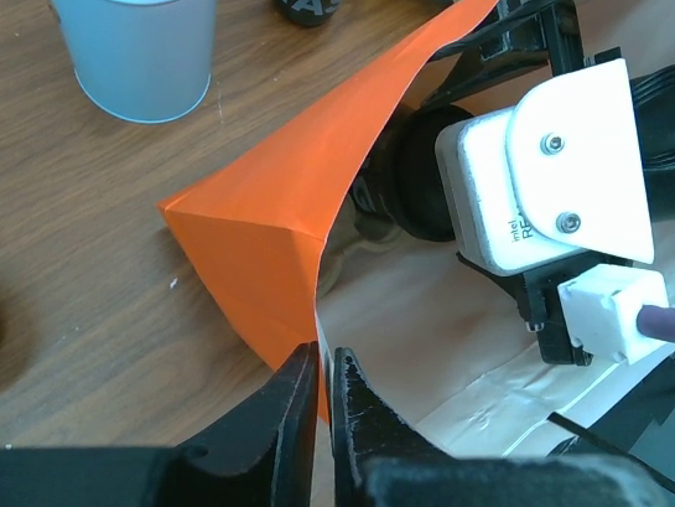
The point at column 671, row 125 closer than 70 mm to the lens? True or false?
false
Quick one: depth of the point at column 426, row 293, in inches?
The depth is 16.4 in.
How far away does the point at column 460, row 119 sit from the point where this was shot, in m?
That's 0.275 m.
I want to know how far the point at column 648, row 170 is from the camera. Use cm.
The depth is 16.6 cm.
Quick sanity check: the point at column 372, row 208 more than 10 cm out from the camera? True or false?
true
